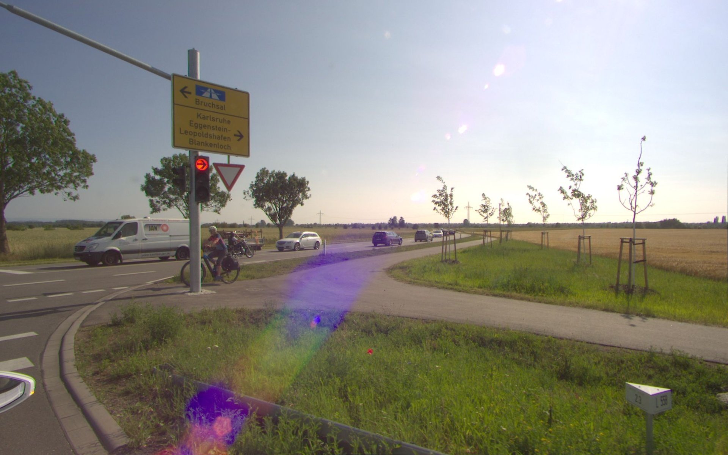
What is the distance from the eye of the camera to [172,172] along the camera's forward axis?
36.5 m

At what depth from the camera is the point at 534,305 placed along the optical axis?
9.69 metres

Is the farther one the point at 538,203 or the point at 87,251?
the point at 538,203

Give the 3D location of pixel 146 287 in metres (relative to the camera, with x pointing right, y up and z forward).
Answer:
(-5.90, -1.39, 10.11)

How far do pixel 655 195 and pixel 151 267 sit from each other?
1937 cm

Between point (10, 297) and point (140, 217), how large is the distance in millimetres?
11665

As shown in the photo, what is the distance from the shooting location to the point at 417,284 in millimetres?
12886

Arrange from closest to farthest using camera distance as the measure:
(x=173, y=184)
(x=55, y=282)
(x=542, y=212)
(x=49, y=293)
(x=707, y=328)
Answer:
1. (x=707, y=328)
2. (x=49, y=293)
3. (x=55, y=282)
4. (x=542, y=212)
5. (x=173, y=184)

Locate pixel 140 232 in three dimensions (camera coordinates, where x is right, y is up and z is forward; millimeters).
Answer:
(-11484, 103, 19048)

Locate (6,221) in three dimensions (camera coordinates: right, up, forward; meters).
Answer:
(-25.41, 0.90, 26.43)

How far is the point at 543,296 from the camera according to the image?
1075 centimetres

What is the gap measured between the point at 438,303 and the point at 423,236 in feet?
133

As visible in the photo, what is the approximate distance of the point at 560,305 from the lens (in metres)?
9.91

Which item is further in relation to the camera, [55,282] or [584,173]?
[584,173]

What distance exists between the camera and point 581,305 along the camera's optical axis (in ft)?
31.9

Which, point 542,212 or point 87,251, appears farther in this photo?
point 542,212

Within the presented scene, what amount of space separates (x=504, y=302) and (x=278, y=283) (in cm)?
685

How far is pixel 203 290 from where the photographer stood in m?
10.1

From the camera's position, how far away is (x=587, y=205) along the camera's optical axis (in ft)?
69.9

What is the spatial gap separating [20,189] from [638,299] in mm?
36085

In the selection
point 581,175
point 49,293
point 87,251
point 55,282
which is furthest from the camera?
point 581,175

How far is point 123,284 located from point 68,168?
24773 mm

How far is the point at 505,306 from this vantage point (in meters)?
9.35
